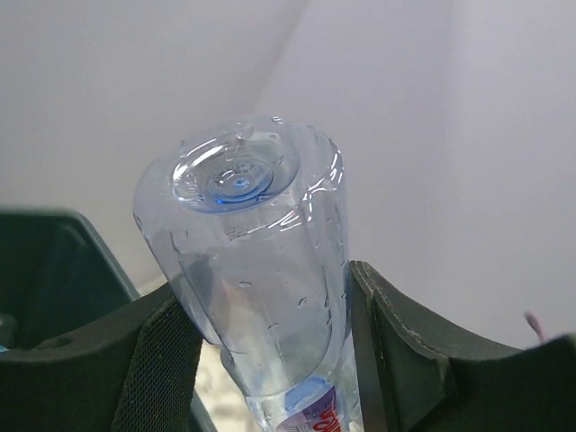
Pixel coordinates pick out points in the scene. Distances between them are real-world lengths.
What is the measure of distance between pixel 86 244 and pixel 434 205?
23.93 inches

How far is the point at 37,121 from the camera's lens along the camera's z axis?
1.544 feet

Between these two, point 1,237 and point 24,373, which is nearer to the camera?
point 24,373

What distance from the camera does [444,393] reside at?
5.4 centimetres

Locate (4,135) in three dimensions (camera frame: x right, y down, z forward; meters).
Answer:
(-0.327, -0.093, 0.454)

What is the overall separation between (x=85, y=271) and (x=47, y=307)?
0.268 feet

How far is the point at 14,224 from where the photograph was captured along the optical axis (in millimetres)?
400

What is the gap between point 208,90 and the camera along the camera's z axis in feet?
2.221

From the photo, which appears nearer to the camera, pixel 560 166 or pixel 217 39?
pixel 217 39

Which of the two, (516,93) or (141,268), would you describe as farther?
(141,268)

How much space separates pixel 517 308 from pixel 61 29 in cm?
84.8

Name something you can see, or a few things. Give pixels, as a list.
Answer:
- clear plastic bottle (259, 270)

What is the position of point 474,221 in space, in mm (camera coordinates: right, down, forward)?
(358, 11, 735)

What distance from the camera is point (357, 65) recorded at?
30.14 inches

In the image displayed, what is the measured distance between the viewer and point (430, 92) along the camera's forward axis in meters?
0.723

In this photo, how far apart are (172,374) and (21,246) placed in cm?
40.6

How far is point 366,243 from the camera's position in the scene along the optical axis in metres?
0.825

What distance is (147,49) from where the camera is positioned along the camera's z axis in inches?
20.73
